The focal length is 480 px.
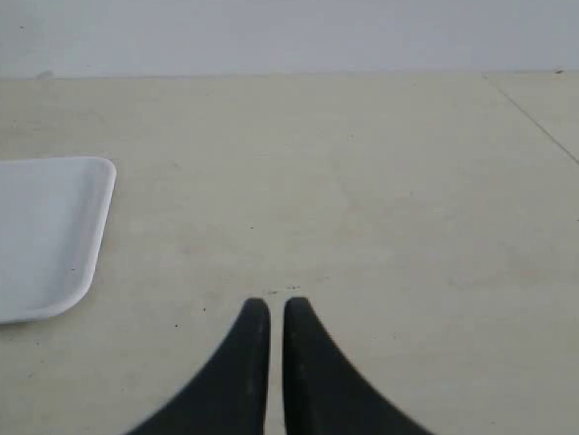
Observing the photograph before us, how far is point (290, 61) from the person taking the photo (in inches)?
25.84

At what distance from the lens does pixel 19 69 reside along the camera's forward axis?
2.037 ft

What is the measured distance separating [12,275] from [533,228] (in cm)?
41.4

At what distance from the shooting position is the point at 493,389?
297 mm

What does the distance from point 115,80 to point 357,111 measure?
32.0 cm

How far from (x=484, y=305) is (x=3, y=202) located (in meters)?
0.40

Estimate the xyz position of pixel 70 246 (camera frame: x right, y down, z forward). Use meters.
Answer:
(-0.171, 0.023, 0.377)

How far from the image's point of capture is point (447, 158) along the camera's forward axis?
503 millimetres

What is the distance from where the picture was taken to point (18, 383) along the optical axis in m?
0.29

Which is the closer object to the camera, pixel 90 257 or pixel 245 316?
pixel 245 316

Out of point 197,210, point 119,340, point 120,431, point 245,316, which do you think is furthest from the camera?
point 197,210

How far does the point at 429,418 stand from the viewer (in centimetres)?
28.0

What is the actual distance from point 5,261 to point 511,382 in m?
0.36

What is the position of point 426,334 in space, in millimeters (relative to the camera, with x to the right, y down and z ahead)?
(91, 77, 327)

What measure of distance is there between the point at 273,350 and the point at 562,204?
423 mm

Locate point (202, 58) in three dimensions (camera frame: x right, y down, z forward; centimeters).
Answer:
(-11.6, -21.2, 63.9)

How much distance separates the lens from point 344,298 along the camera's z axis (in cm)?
34.9

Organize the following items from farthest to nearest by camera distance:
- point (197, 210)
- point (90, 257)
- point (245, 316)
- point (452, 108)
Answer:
point (452, 108) > point (197, 210) > point (90, 257) > point (245, 316)

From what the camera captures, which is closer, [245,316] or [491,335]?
[245,316]

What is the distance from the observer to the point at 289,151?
506 millimetres

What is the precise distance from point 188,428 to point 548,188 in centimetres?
48.1

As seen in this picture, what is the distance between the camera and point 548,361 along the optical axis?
0.31 m

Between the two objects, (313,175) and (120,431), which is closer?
(120,431)
